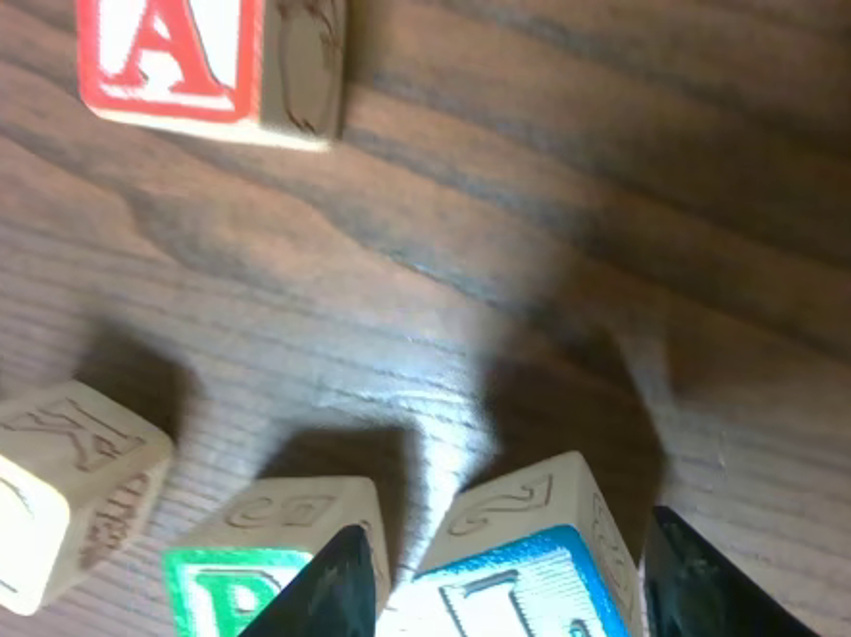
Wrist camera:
Query: what's the side-to-side gap from the fingers to the butterfly block at column 528, row 605
I need it in centimeters.
Result: Something like 0.6 cm to the right.
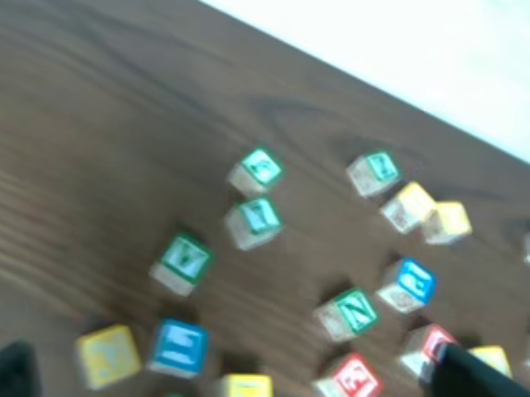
Query: what's the side-to-side gap from the fingers to the butterfly block at column 350, row 386
I need it in centimeters.
Result: Something like 8.9 cm to the right.
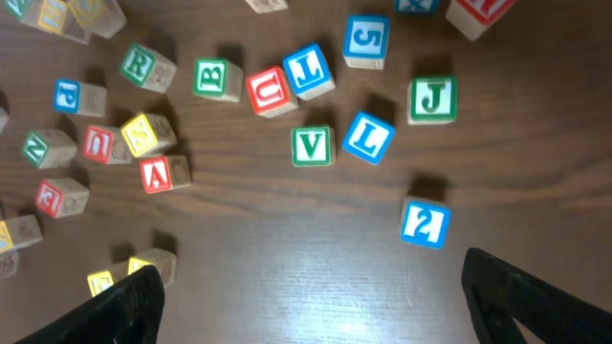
Query: what's the side-to-side gap from the fingers to the butterfly block at column 50, row 148
I need it in centimeters.
Result: Something like 25.2 cm to the left.
